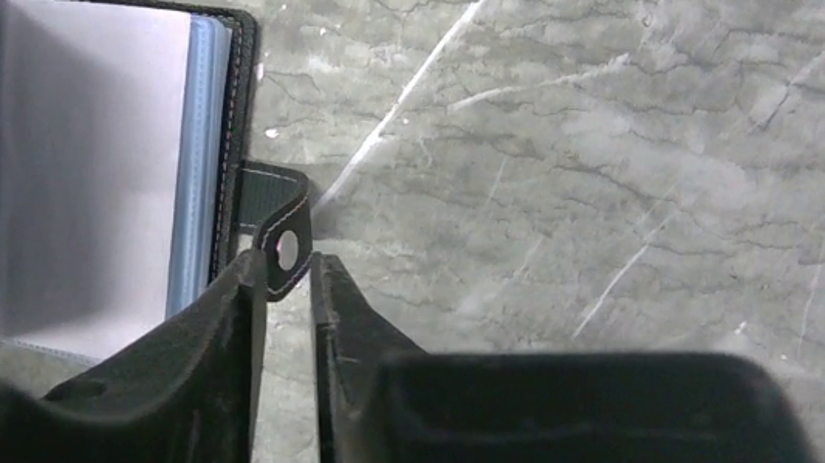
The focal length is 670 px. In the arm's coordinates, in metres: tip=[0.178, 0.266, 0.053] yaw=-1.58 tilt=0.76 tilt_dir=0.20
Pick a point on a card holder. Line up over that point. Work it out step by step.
Card holder: at (262, 209)
Going straight down, the gripper lands at: (326, 232)
Gap right in the picture ≈ -0.018 m
Gap up in the picture ≈ 0.006 m
Picture right, in the arm's axes = (cos(yaw), sin(yaw)) = (cos(-1.58), sin(-1.58)) = (-0.009, -1.000)
Picture up, in the arm's axes = (-sin(yaw), cos(yaw)) = (1.000, -0.009)
Move = gap right · picture right + gap up · picture up = -0.018 · (-0.009, -1.000) + 0.006 · (1.000, -0.009) = (0.006, 0.018) m
New position = tip + move = (0.178, 0.266) + (0.006, 0.018) = (0.184, 0.284) m
Distance to move = √(0.006² + 0.018²) = 0.019 m
Already lined up (within 0.02 m)? 0.019 < 0.02, so yes
